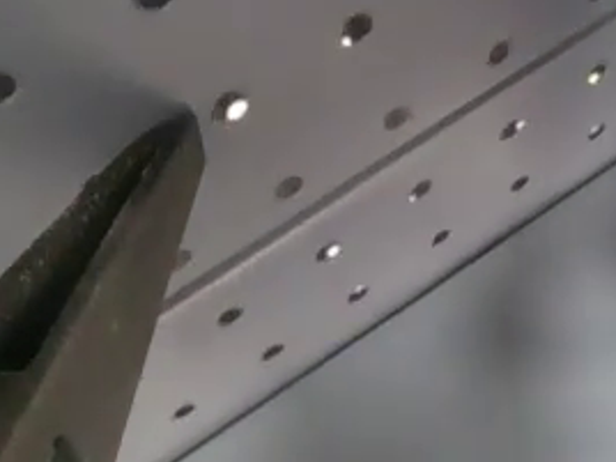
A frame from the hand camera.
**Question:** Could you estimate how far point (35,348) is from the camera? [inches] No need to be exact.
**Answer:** 4 in

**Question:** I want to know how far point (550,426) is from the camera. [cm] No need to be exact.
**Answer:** 17 cm

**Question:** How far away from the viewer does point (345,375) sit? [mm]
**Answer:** 189 mm

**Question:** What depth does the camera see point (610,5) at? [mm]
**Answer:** 153 mm

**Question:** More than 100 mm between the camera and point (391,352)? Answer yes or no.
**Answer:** yes

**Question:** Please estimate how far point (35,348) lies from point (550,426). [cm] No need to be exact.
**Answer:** 13 cm

